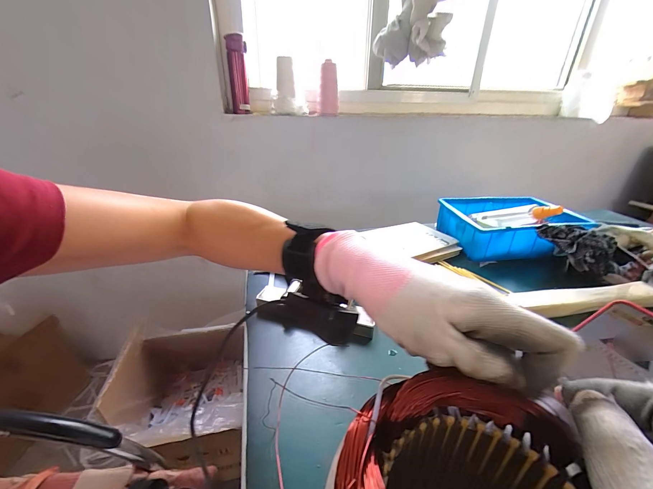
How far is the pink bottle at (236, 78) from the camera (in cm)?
88.1
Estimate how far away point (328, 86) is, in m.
0.94
